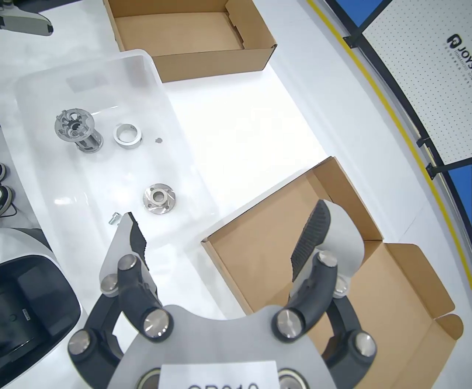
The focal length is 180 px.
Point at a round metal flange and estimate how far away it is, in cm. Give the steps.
Position in the image: (159, 196)
Endpoints: (143, 198), (175, 198)
Size in the image = 175 − 143 = 32 px
Real size ≈ 5.4 cm
Distance from the camera = focal length × real size / size in the image = 180 × 5.4 / 32 = 30.4 cm
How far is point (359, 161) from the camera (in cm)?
113.6
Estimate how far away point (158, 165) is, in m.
0.335
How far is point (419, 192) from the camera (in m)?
1.199
